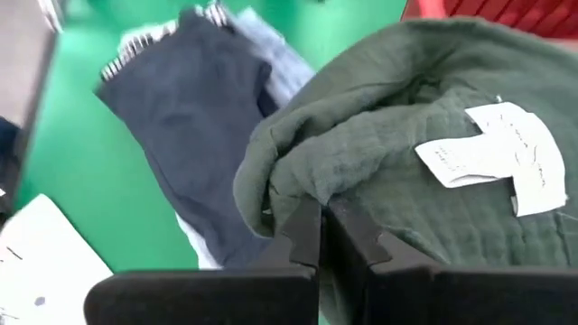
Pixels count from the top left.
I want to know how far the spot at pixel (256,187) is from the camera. 11.3 centimetres
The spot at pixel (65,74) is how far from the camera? 45.6 centimetres
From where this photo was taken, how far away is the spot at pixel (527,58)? 14.5 centimetres
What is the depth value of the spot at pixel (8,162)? 41.9 centimetres
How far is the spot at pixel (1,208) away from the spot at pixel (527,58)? 57.1 centimetres
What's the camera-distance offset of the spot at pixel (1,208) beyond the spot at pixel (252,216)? 27.5 centimetres
